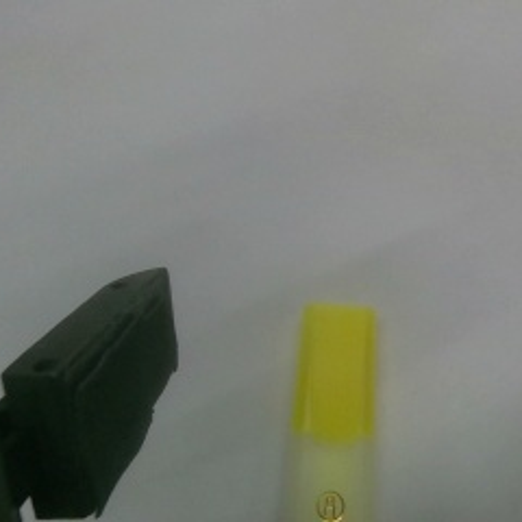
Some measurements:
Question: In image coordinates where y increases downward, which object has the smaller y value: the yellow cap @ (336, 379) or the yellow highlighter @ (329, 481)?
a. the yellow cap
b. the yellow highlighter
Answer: a

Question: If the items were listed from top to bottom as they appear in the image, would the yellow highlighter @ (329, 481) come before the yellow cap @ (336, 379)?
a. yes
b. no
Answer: b

